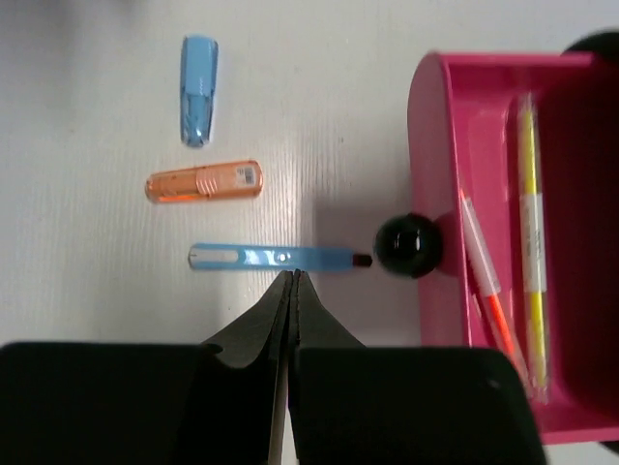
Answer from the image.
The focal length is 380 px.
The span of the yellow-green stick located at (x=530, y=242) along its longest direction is 15.3 centimetres.
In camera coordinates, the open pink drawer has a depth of 17.9 centimetres.
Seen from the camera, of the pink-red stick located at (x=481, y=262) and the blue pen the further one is the blue pen.
